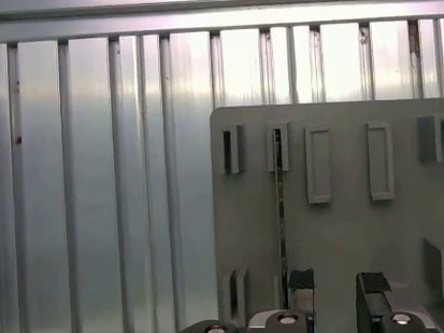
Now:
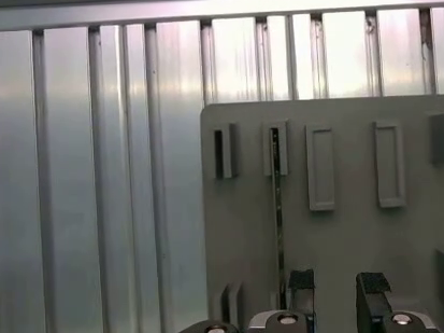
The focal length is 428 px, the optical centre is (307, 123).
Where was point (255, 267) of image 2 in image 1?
[259, 254]
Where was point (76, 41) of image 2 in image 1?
[97, 50]
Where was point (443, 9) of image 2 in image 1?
[429, 20]
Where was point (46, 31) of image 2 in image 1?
[70, 41]
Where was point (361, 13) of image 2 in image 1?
[355, 25]
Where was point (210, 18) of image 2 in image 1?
[218, 29]
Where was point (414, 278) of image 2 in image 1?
[403, 264]
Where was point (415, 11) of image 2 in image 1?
[404, 22]
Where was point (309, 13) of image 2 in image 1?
[308, 25]
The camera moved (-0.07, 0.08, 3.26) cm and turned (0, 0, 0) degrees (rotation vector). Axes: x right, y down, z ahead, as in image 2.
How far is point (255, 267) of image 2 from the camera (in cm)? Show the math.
Match in image 1: (259, 254)
Lens distortion: small
With the camera's turn undone = (259, 254) rotated by (0, 0, 0) degrees = (259, 254)
Shift in y = 254 - 267 = -13 px
Pixels from centre = 254 - 123 = 131 px
Depth = (focal length · move down - pixels from centre · move ahead) / shift = (428 · 0.08 - 131 · 3.26) / (-13) = (34.24 - 427.06) / (-13) = -392.82 / (-13) = 30.2 cm
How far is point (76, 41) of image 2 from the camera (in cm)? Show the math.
Match in image 1: (97, 50)
Lens distortion: small
With the camera's turn undone = (97, 50) rotated by (0, 0, 0) degrees = (97, 50)
Shift in x = 97 - 76 = 21 px
Pixels from centre = 97 - 307 = -210 px
Depth = (focal length · move right - pixels from centre · move ahead) / shift = (428 · (-0.07) - (-210) · 3.26) / 21 = (-29.96 - (-684.6)) / 21 = 654.64 / 21 = 31.2 cm
